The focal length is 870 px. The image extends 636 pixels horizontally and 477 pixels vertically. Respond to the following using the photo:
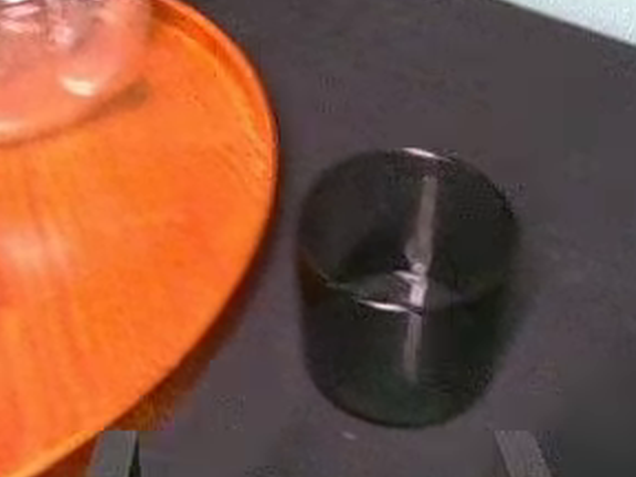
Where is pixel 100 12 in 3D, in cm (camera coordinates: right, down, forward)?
(-8.4, -8.7, 32.8)

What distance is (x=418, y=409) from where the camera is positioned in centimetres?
26.4

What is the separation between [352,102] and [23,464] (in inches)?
8.18

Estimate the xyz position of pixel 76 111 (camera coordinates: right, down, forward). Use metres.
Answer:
(-0.101, -0.053, 0.358)

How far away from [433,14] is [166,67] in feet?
0.451

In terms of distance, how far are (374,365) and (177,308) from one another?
0.082 metres

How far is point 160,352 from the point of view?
289 mm

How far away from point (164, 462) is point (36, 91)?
6.40 inches

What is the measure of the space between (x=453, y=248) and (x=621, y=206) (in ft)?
0.277

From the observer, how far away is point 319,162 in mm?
360

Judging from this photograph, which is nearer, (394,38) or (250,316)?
(250,316)

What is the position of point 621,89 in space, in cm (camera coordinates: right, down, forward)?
(13.4, -6.6, 38.7)

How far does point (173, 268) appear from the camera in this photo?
0.316 m

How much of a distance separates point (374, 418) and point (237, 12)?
0.824ft

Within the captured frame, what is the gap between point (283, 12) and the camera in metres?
0.442

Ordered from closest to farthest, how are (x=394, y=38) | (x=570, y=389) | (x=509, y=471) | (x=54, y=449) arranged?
1. (x=509, y=471)
2. (x=54, y=449)
3. (x=570, y=389)
4. (x=394, y=38)

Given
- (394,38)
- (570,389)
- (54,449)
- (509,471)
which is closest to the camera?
(509,471)

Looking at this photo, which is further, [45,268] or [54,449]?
[45,268]

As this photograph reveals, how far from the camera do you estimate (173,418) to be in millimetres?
276

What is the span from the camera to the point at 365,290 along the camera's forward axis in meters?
0.308

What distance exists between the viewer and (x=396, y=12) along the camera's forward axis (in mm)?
438

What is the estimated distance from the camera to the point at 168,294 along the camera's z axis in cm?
30.7
